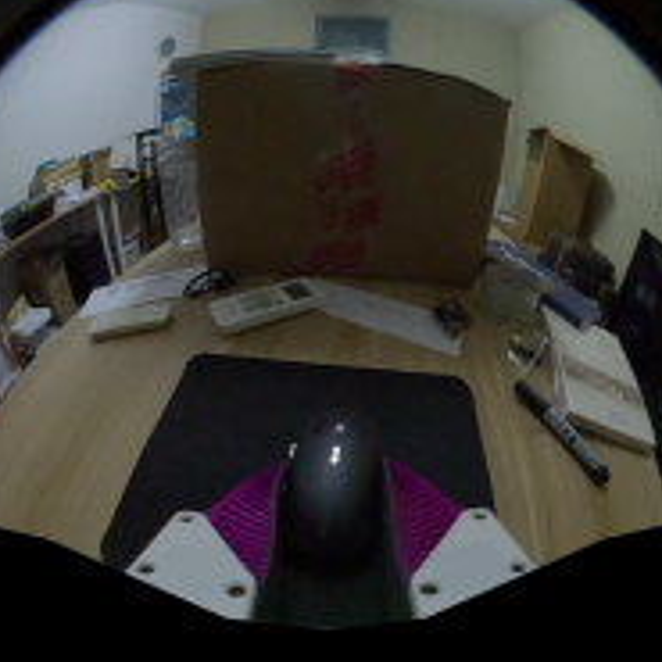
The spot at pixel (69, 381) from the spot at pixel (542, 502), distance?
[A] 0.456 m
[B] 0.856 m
[A]
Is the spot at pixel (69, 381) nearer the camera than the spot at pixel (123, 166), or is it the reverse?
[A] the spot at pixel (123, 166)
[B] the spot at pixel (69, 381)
[B]
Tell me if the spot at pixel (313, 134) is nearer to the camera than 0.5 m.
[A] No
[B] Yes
[B]
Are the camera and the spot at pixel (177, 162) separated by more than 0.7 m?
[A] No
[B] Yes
[A]
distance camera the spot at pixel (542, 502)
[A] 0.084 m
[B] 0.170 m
[B]
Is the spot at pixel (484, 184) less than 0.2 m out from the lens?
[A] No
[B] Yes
[A]
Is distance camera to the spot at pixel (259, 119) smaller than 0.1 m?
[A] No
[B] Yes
[A]
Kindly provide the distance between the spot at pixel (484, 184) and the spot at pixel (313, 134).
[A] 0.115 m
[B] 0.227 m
[B]
